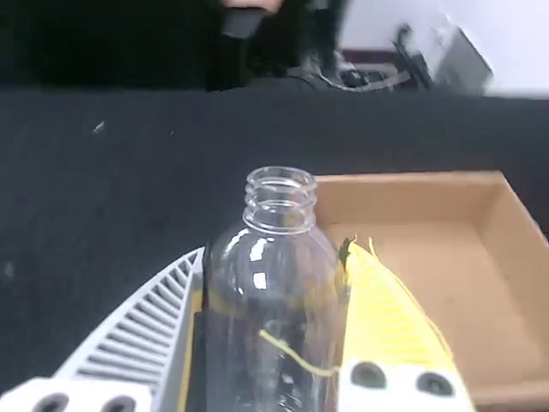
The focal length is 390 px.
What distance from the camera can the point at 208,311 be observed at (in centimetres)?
11.7

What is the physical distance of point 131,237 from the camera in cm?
31.0

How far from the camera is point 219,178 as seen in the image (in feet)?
1.184

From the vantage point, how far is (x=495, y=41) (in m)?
1.064

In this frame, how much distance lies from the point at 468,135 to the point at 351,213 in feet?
0.598

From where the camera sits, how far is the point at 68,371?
3.06 inches

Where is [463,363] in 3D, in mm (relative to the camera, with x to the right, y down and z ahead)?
(128, 105, 252)

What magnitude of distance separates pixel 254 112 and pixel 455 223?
0.762 feet

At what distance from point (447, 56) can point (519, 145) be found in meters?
1.090

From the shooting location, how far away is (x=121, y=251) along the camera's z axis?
0.302 meters

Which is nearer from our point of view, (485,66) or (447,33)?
(485,66)

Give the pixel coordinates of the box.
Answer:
[480,223]

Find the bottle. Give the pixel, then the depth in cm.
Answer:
(276,223), 11.0 cm

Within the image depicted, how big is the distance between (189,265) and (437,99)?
1.390 ft

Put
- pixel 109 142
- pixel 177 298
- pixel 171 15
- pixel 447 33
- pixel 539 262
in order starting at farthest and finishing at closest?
pixel 447 33, pixel 171 15, pixel 109 142, pixel 539 262, pixel 177 298

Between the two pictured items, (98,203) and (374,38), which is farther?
(374,38)

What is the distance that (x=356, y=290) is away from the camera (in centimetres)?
11.0

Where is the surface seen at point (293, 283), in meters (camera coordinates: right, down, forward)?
(0.008, 0.022, 0.105)

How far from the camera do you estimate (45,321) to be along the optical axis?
262mm
